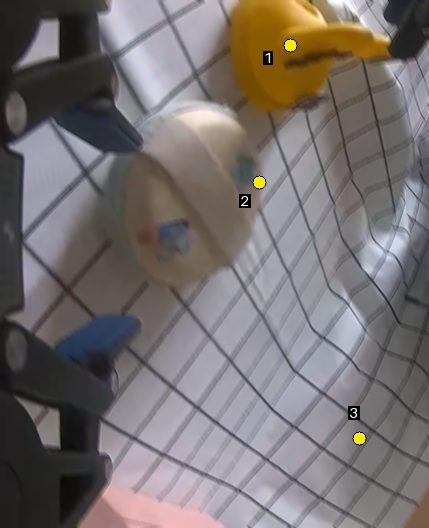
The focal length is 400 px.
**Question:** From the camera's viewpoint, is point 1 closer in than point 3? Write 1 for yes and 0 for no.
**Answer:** 1

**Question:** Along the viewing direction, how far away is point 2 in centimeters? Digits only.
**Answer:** 24.5

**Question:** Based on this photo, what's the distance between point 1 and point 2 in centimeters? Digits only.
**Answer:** 9.3

